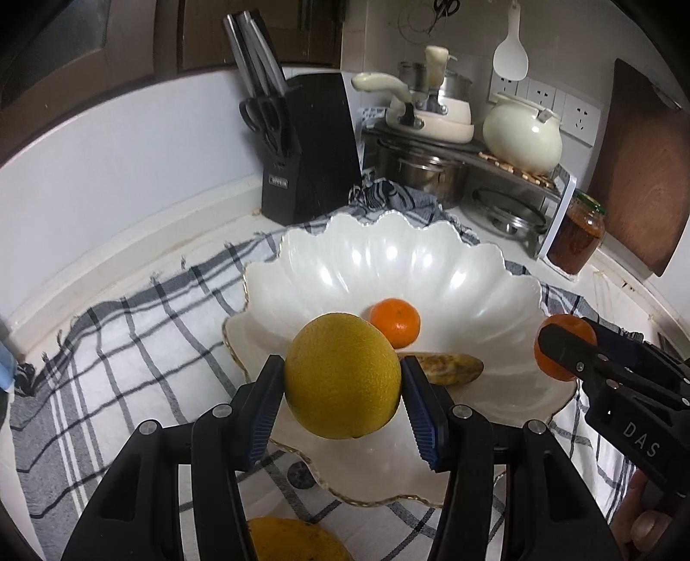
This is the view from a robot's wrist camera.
Query: To get the lemon at pixel (341, 365) sliding away from the small browned banana at pixel (446, 369), which side of it do I hit, right or left, camera view?
Result: right
Query: If a depth image from this camera shows near things brighter, would the large orange at pixel (396, 318) appear darker than the lemon at pixel (341, 365)?
Result: yes
Query: An arrow drawn on the photo from the lemon at pixel (341, 365) to the small browned banana at pixel (446, 369) points which way horizontally, right or left?
Result: right
Query: To drag the cloth at pixel (142, 355) away from the centre of the photo, which way should it be pulled, right or left?
Result: left
Query: If I tell someone to run a cable straight from the camera to one object, which needs less cable, the lemon at pixel (341, 365) or the large orange at pixel (396, 318)?
Result: the lemon
